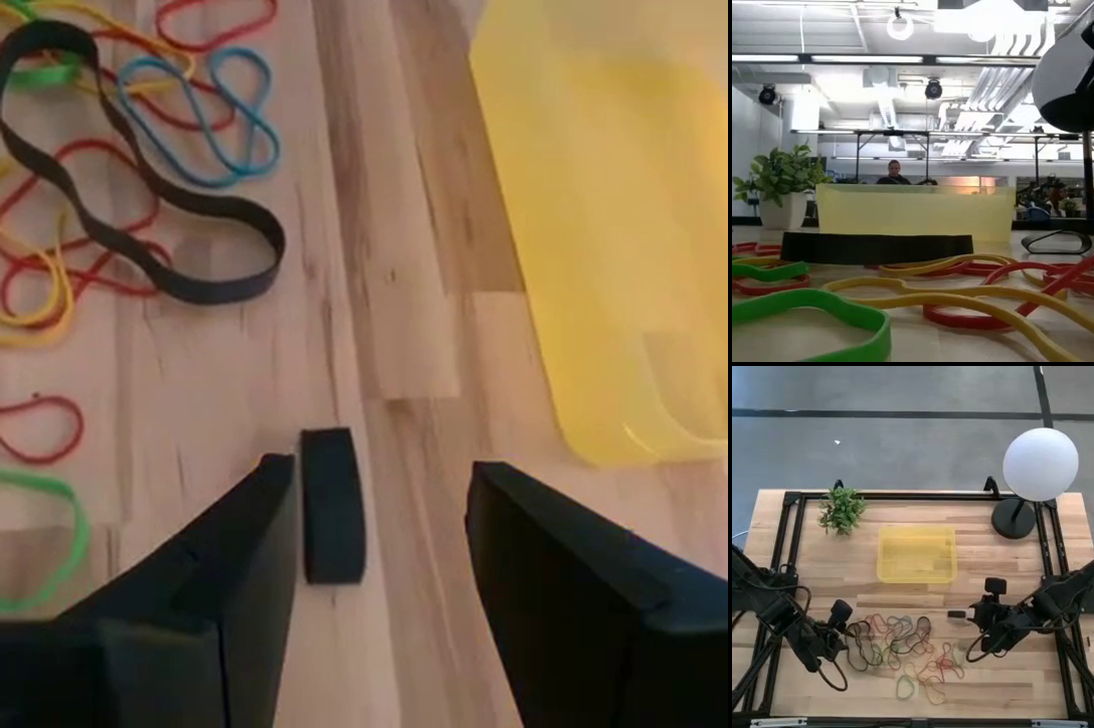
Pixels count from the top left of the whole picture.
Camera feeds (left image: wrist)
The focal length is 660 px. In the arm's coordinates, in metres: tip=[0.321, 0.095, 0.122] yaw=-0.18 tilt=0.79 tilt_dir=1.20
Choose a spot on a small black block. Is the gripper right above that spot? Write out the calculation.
Small black block: at (332, 504)
Spot straight below the gripper: (286, 566)
Offset right in the image ~ 0.013 m
Offset up in the image ~ 0.019 m
Image right, in the arm's axes = (cos(yaw), sin(yaw)) = (cos(-0.18), sin(-0.18)) = (0.984, -0.179)
Image up, in the arm's axes = (-sin(yaw), cos(yaw)) = (0.179, 0.984)
Move = offset right * image right + offset up * image up = 0.013 * (0.984, -0.179) + 0.019 * (0.179, 0.984) = (0.016, 0.016) m
New position = tip + move = (0.321, 0.095) + (0.016, 0.016) = (0.337, 0.111) m
Distance to move = sqrt(0.016**2 + 0.016**2) = 0.023 m
Lined up (within 0.02 m)? 0.023 >= 0.02, so no
